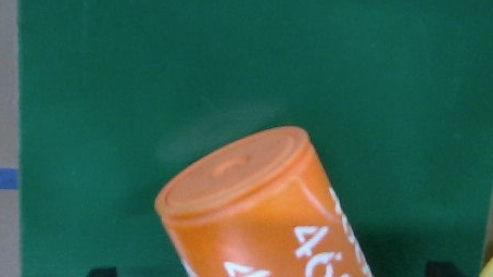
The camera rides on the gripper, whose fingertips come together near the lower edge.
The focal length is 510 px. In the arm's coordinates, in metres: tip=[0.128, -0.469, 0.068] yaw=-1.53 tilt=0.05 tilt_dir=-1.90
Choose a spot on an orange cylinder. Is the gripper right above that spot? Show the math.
Orange cylinder: pixel (254, 219)
Spot straight below the gripper: (268, 276)
Error right in the picture ~ -0.008 m
Error up in the picture ~ 0.032 m
Picture right, in the arm's axes = (cos(yaw), sin(yaw)) = (cos(-1.53), sin(-1.53)) = (0.041, -0.999)
Picture up, in the arm's axes = (-sin(yaw), cos(yaw)) = (0.999, 0.041)
Move = error right * picture right + error up * picture up = -0.008 * (0.041, -0.999) + 0.032 * (0.999, 0.041) = (0.032, 0.009) m
Target = tip + move = (0.128, -0.469) + (0.032, 0.009) = (0.160, -0.460) m
Distance to move = sqrt(0.032**2 + 0.009**2) = 0.033 m
Lined up (within 0.02 m)? 0.033 >= 0.02, so no
